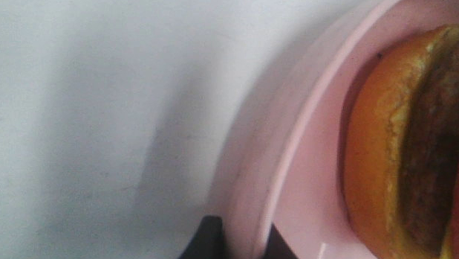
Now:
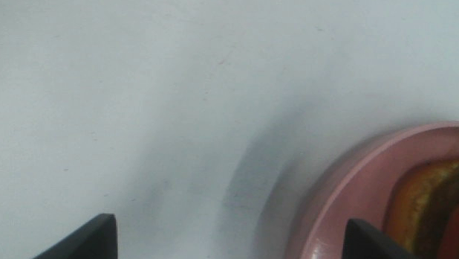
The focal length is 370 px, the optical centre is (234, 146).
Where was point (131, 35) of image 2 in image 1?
out of view
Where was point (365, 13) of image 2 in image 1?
out of view
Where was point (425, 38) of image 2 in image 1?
out of view
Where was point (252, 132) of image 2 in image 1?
[99, 57]
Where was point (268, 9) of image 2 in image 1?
out of view
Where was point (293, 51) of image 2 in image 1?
out of view
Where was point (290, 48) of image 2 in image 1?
out of view
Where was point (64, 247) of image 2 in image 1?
on the gripper
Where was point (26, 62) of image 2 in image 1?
out of view
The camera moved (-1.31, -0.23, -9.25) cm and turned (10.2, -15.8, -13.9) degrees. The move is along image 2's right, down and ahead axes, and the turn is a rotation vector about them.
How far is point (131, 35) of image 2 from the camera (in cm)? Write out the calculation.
In image 1: out of view, so can't triangulate
Estimated depth ≈ 18.4 cm
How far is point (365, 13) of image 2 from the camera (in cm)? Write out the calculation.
In image 1: out of view, so can't triangulate
Estimated depth ≈ 22.1 cm
